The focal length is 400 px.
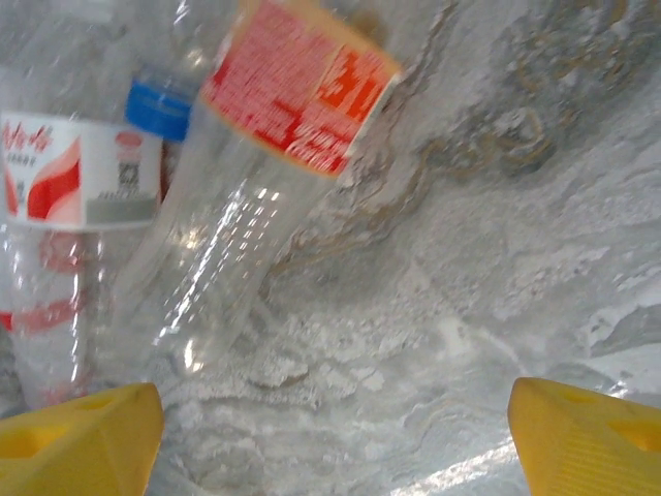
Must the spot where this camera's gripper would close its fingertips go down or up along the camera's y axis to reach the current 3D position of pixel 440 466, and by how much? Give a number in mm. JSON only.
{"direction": "down", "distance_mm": 66}

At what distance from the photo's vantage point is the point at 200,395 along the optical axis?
241mm

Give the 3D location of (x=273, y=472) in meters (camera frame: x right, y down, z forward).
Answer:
(-0.033, 0.127, 0.227)

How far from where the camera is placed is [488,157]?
0.520ft

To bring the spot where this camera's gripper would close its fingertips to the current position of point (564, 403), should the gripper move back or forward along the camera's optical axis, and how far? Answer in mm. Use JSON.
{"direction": "back", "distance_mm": 17}

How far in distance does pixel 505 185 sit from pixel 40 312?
0.255 meters

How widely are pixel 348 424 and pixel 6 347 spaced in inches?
11.52

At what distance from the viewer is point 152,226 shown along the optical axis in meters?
0.226

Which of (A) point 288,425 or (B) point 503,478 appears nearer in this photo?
(B) point 503,478

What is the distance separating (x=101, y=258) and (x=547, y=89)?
9.89 inches

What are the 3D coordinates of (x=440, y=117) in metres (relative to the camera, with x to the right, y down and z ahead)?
(0.044, -0.053, 0.163)

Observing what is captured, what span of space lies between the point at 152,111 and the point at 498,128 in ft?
0.467

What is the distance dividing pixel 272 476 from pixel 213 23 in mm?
245

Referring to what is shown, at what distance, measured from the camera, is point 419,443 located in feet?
0.617

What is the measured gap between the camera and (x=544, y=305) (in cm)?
15.8

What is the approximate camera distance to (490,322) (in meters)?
0.167

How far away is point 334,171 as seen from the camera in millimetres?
149

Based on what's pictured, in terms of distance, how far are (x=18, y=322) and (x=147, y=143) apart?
13.4 cm

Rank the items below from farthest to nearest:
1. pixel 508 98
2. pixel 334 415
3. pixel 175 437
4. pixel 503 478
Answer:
1. pixel 175 437
2. pixel 334 415
3. pixel 503 478
4. pixel 508 98

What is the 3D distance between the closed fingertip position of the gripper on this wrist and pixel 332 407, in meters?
0.120

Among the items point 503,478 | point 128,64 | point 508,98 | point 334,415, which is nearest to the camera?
point 508,98

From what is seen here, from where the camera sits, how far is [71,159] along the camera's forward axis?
17.4 cm

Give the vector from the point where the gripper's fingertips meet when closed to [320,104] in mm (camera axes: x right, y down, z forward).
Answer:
(-5, -81, 34)

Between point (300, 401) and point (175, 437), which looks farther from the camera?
point (175, 437)

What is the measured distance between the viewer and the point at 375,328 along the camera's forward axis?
0.189 m

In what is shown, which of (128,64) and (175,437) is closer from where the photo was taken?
(128,64)

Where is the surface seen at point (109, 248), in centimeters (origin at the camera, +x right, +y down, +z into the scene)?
(-13.7, 0.0, 24.8)
